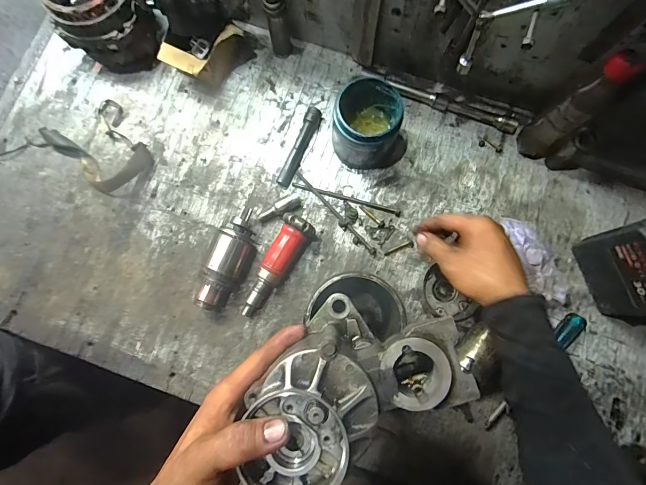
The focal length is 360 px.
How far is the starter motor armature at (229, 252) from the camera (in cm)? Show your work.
Edge pixels: (247, 207), (212, 310)
Physical span parallel to the image plane: about 15.5 cm
Span in pixels = sqrt((247 - 212)^2 + (310 - 207)^2) = 109 px
Depth = focal length * physical span / span in pixels = 360 * 15.5 / 109 = 51.2 cm
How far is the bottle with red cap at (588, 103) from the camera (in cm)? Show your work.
Edge pixels: (520, 154), (641, 56)
Physical span parallel to the image plane: about 20.6 cm
Span in pixels = sqrt((641 - 520)^2 + (154 - 56)^2) = 156 px
Depth = focal length * physical span / span in pixels = 360 * 20.6 / 156 = 47.5 cm
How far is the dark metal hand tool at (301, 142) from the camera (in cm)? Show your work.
Edge pixels: (317, 108), (282, 187)
Physical span parallel to the image plane: about 13.2 cm
Span in pixels = sqrt((317 - 282)^2 + (187 - 108)^2) = 86 px
Depth = focal length * physical span / span in pixels = 360 * 13.2 / 86 = 55.3 cm
